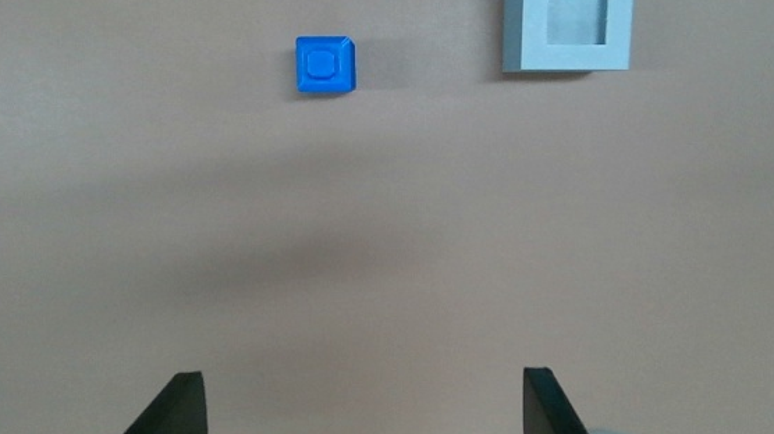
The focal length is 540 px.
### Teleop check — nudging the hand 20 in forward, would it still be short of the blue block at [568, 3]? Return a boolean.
false

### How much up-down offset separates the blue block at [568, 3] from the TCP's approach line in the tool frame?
up by 6.4 in

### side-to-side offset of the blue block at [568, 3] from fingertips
right by 5.7 in

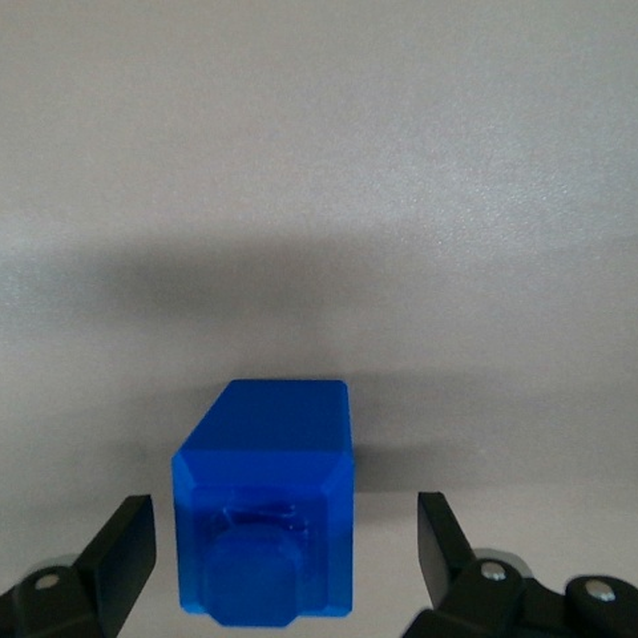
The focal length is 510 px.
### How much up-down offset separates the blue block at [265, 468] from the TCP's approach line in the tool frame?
up by 0.8 in

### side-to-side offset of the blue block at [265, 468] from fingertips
left by 0.2 in

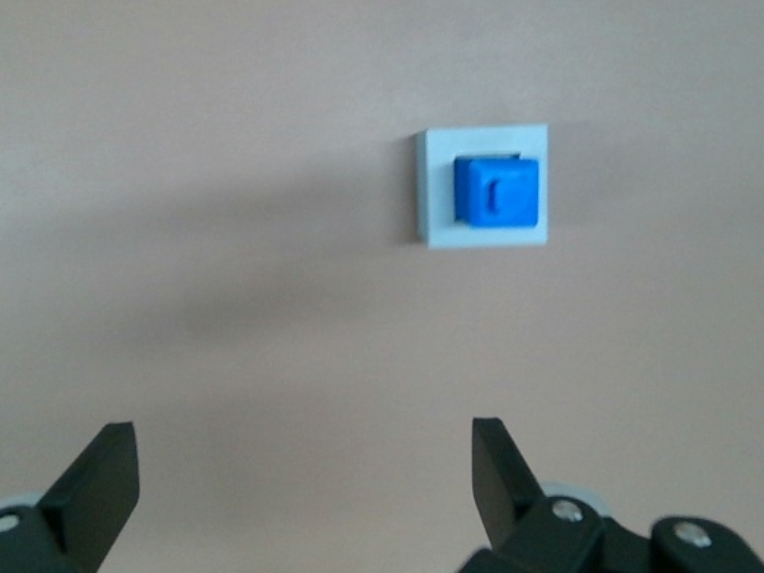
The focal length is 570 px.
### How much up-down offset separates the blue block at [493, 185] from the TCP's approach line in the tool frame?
up by 1.9 in

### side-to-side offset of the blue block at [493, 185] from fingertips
right by 4.2 in

